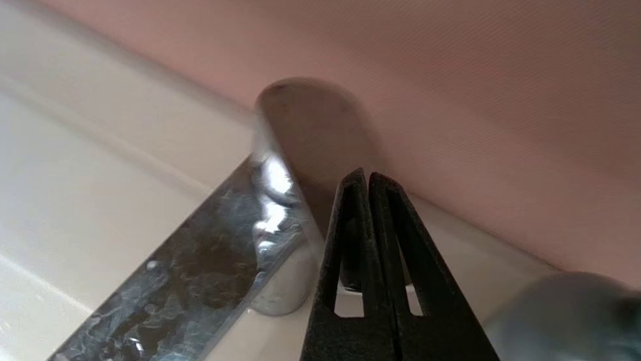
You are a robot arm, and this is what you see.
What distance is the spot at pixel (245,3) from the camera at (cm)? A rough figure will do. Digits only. 21
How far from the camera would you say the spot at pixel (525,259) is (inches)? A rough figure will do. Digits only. 9
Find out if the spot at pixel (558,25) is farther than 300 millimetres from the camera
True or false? false
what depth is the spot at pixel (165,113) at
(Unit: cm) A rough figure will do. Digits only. 28
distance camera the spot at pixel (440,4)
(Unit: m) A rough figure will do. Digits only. 0.17
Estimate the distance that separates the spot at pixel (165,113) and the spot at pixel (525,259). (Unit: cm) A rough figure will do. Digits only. 24
